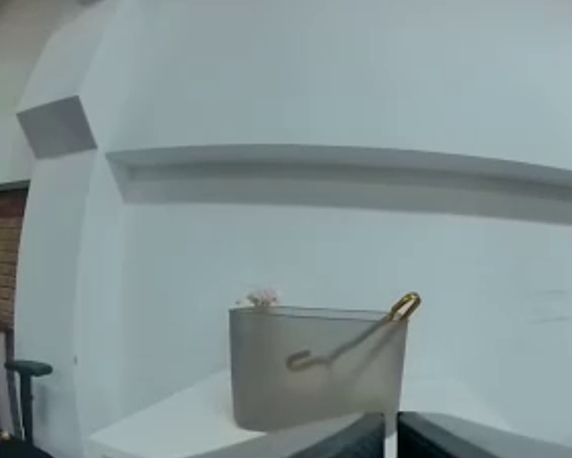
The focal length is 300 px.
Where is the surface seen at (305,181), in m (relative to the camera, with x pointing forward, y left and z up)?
(1.083, -0.064, 0.167)

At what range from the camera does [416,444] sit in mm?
77

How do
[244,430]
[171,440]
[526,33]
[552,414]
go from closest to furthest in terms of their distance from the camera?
[171,440] < [244,430] < [552,414] < [526,33]

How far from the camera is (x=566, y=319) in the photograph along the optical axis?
29.54 inches

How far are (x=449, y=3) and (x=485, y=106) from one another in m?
0.492

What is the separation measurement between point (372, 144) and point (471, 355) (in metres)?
0.773

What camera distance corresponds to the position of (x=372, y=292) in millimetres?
956

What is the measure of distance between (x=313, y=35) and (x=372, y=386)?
1118 millimetres

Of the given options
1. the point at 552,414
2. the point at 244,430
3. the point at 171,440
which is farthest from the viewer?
the point at 552,414

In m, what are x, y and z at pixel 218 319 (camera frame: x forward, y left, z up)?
(1.080, 0.246, -0.310)

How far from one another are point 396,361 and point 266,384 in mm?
250

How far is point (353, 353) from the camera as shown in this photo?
52.0cm

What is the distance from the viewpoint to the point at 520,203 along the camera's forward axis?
872 mm

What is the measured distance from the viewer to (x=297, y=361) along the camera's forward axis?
0.538 meters

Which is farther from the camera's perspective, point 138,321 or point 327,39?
point 138,321

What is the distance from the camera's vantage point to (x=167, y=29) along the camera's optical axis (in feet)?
3.959

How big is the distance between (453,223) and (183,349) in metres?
1.061

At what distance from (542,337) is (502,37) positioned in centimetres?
113.9

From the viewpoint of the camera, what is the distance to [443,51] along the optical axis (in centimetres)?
89.6

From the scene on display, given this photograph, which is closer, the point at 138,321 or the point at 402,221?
the point at 402,221

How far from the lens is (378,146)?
34.91 inches

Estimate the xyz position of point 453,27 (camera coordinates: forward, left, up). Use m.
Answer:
(0.906, -0.554, 0.766)

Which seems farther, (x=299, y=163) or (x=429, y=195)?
(x=299, y=163)
